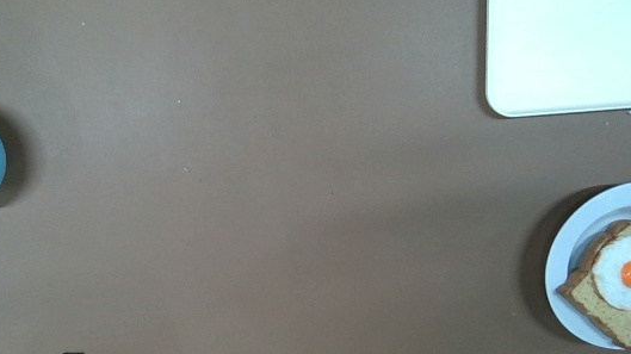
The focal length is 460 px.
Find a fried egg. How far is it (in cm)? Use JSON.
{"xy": [611, 271], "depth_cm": 56.6}
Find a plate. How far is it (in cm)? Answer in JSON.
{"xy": [608, 207], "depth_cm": 56.5}
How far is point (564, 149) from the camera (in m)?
0.583
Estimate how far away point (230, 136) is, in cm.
58.8
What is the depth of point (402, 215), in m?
0.602
